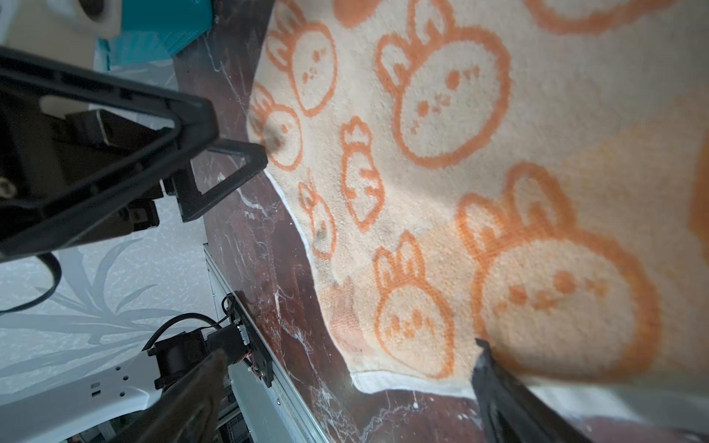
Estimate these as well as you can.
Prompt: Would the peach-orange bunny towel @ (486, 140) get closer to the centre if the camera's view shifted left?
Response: no

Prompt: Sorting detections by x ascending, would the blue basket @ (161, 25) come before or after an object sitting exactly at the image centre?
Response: before

